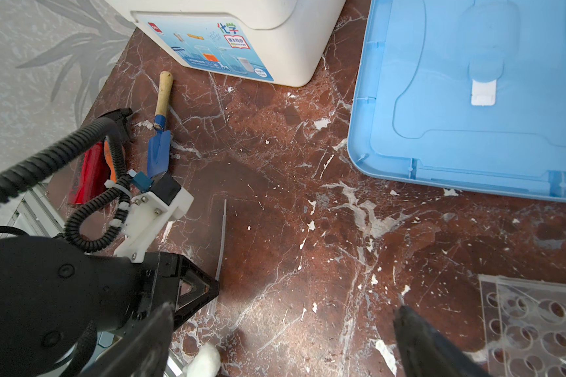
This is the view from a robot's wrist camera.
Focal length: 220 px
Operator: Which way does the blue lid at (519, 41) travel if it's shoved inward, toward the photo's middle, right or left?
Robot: left
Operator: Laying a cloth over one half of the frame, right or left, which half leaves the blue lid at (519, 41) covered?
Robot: right
